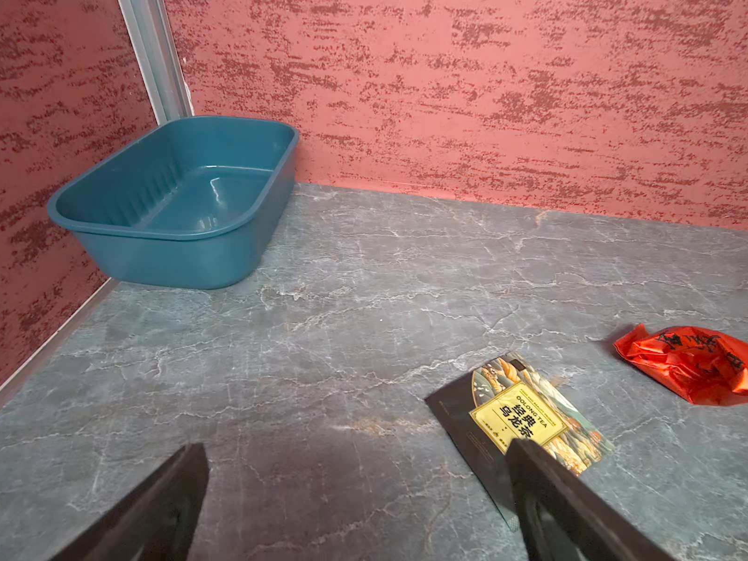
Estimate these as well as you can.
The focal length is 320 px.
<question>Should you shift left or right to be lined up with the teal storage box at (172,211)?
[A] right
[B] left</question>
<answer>B</answer>
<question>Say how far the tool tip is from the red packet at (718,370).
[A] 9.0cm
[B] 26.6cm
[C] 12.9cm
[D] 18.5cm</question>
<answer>B</answer>
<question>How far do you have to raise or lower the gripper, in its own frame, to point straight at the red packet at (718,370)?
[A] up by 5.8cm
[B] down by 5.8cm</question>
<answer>B</answer>
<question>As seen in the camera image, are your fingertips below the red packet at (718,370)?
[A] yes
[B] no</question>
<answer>A</answer>
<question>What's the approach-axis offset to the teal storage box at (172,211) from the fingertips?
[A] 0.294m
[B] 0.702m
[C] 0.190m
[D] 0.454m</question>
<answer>A</answer>
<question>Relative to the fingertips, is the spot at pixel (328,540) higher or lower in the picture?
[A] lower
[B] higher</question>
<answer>A</answer>
